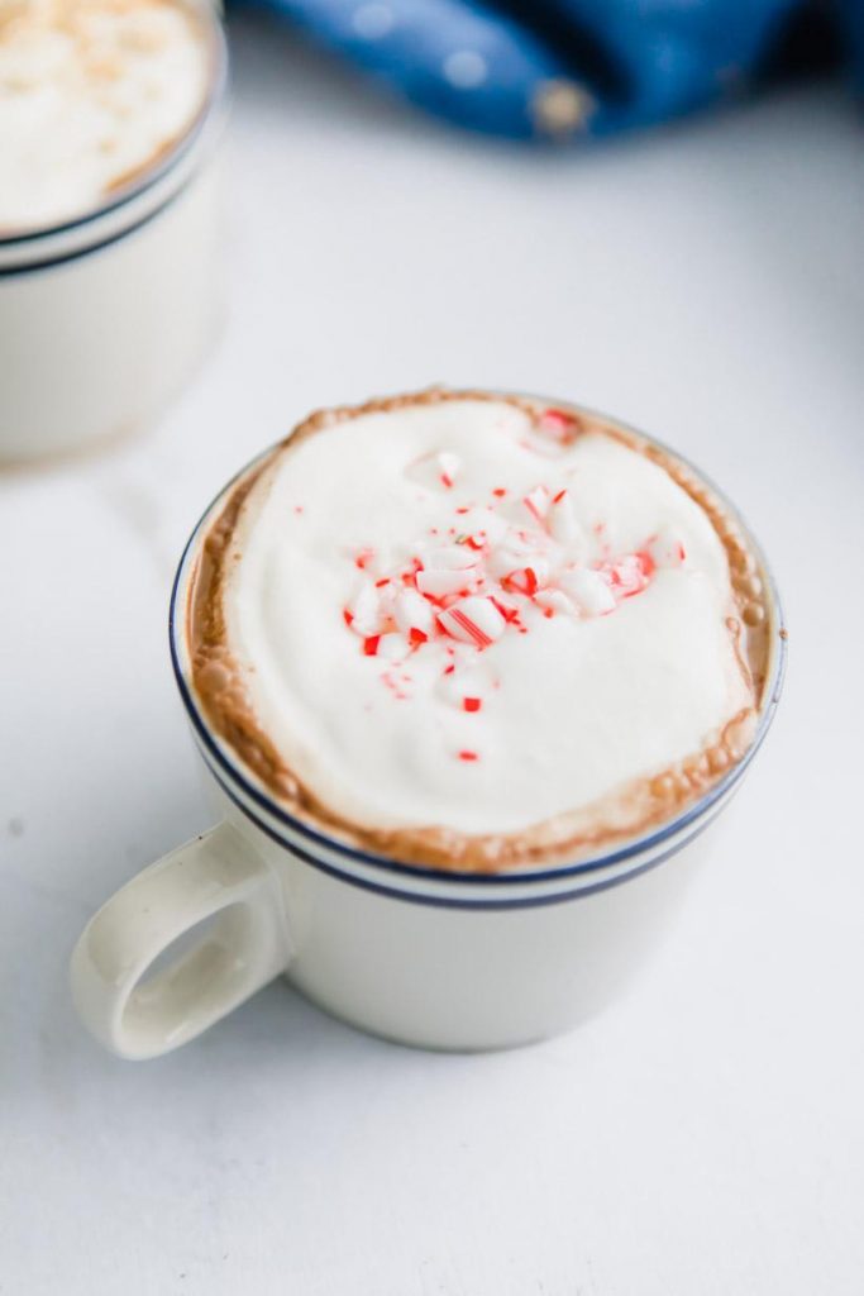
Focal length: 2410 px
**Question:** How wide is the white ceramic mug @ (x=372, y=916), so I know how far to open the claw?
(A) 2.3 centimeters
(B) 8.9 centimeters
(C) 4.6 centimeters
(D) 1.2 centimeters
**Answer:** B

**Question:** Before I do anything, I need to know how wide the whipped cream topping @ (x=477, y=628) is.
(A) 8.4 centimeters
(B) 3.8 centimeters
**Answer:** A

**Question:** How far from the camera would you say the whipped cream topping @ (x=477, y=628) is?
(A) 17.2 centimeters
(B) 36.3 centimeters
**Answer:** B

